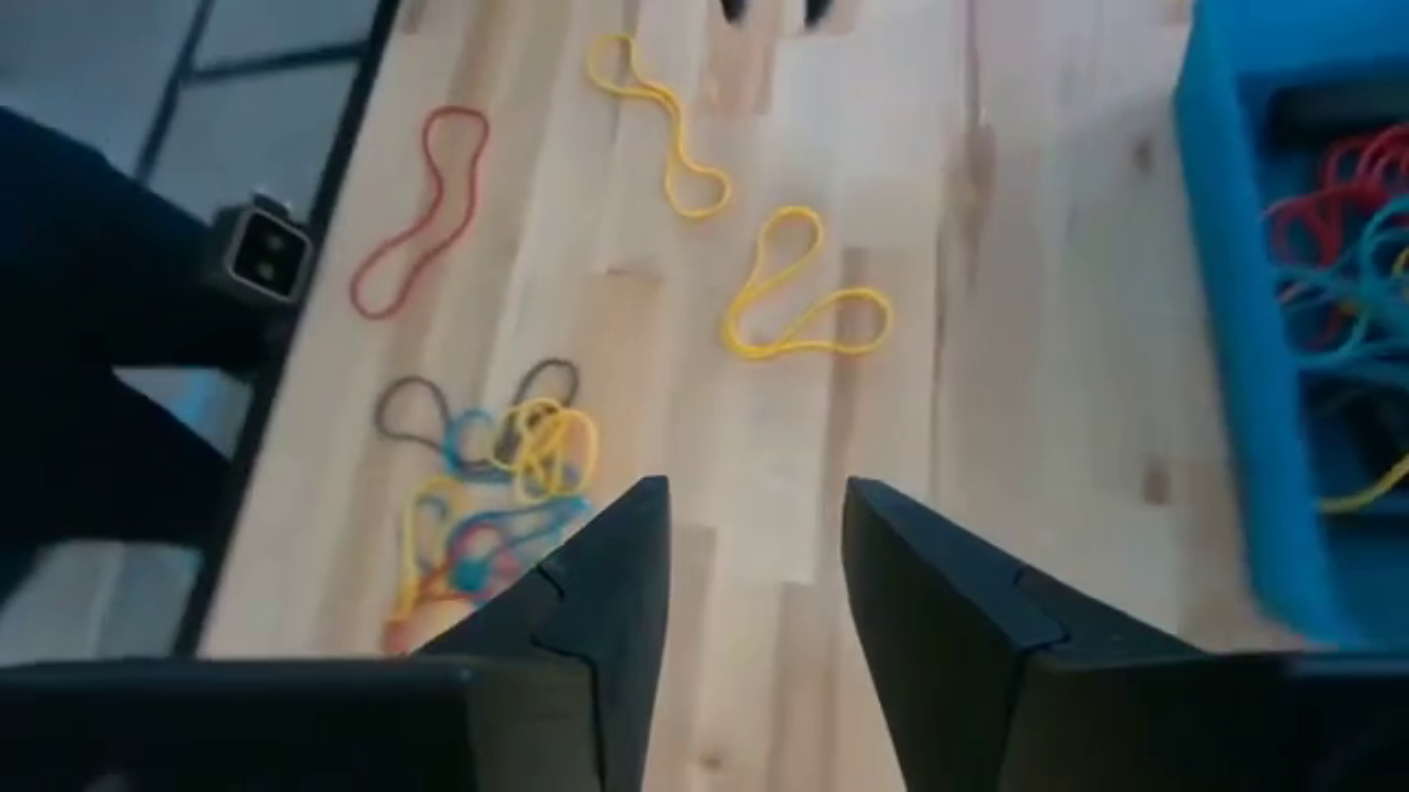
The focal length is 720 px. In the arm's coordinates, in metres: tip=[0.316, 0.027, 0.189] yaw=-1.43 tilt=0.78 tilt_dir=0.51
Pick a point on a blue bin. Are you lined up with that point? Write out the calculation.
Blue bin: at (1269, 45)
Where the gripper would land if lowered straight down: (895, 604)
Error right in the image ≈ 0.171 m
Error up in the image ≈ 0.217 m
Image right, in the arm's axes = (cos(yaw), sin(yaw)) = (cos(-1.43), sin(-1.43)) = (0.140, -0.990)
Image up, in the arm's axes = (-sin(yaw), cos(yaw)) = (0.990, 0.140)
Move = error right × image right + error up × image up = 0.171 × (0.140, -0.990) + 0.217 × (0.990, 0.140) = (0.239, -0.139) m
New position = tip + move = (0.316, 0.027) + (0.239, -0.139) = (0.555, -0.112) m
Length of the move = √(0.239² + (-0.139)²) = 0.276 m
Lined up (within 0.02 m)? 0.276 ≥ 0.02, so no
